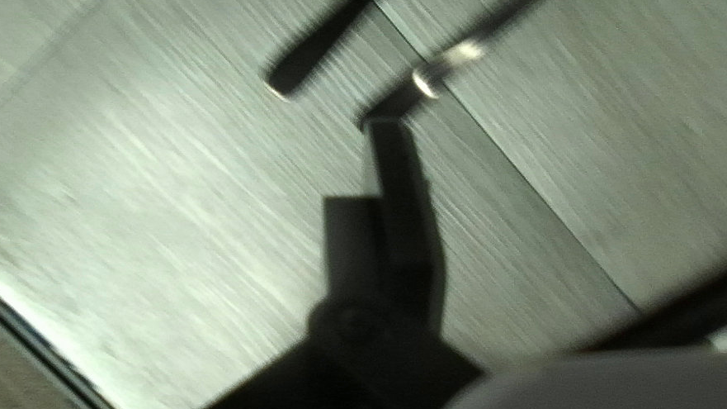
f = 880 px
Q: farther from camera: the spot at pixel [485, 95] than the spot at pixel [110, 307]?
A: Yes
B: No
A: B
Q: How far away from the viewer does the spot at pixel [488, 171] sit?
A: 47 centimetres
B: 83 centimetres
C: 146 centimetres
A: A
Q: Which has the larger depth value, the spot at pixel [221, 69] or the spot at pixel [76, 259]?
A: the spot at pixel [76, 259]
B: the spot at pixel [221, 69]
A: A
